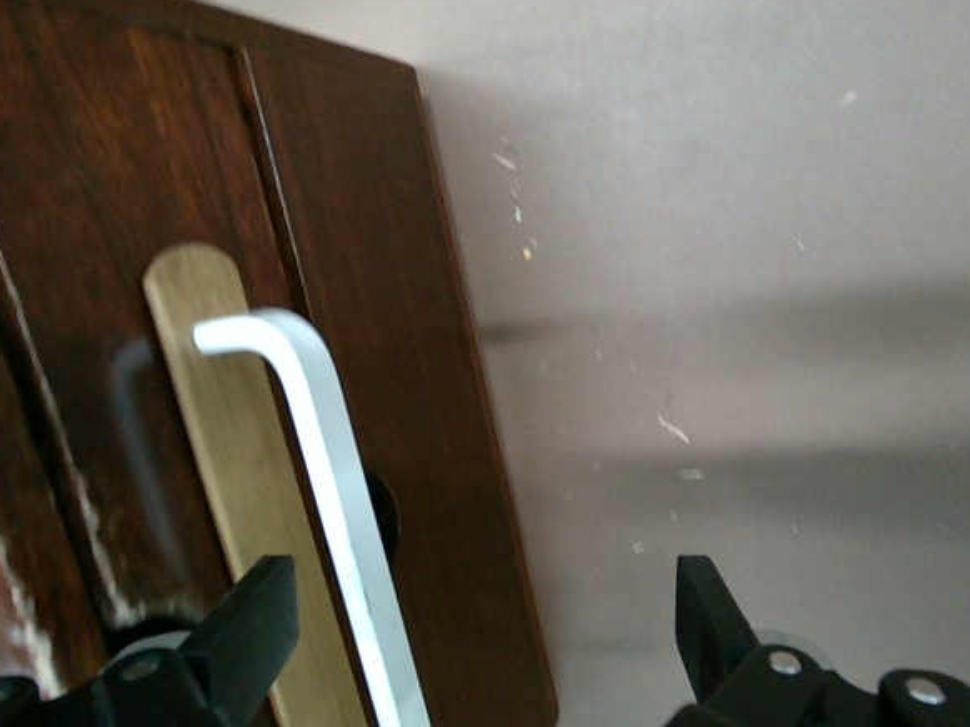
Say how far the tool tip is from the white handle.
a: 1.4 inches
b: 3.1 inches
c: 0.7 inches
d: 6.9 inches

b

